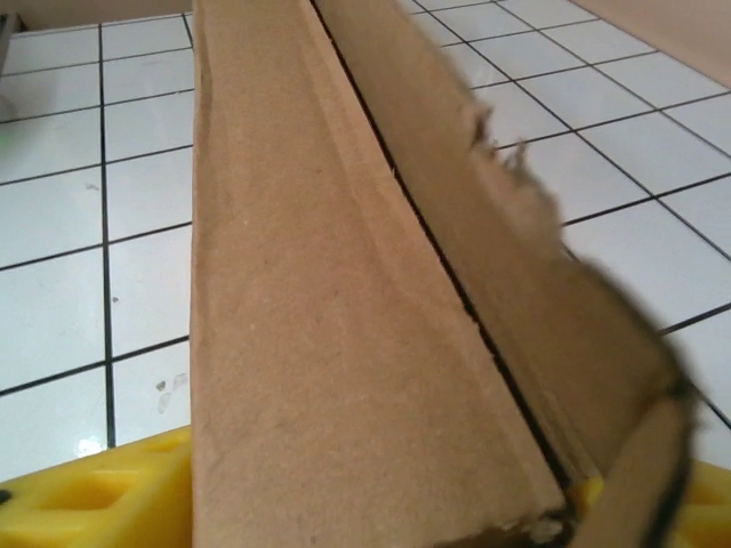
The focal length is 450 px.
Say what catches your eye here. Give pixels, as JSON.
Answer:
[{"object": "paper box", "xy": [308, 285]}]

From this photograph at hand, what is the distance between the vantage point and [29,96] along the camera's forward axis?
443 mm

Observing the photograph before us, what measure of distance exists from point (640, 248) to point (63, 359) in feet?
1.235

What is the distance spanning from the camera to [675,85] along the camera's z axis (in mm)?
463

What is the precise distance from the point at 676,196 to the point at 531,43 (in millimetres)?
279

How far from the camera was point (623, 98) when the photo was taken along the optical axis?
17.50 inches

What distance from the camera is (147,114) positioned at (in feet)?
1.383

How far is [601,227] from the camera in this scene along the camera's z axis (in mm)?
327

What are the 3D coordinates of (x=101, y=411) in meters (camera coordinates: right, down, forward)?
(-0.139, 0.070, 0.235)

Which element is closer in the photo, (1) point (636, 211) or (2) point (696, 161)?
(1) point (636, 211)

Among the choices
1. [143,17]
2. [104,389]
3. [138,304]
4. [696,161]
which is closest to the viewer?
[104,389]

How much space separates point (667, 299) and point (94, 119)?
1.615 ft

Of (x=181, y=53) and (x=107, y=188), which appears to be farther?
(x=181, y=53)

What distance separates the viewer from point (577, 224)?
1.080 feet

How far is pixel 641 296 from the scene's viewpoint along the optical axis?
28.6 centimetres

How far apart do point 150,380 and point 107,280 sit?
0.087 m

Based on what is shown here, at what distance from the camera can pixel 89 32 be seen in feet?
1.769

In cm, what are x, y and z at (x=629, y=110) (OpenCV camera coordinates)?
(25.6, -16.3, 43.2)
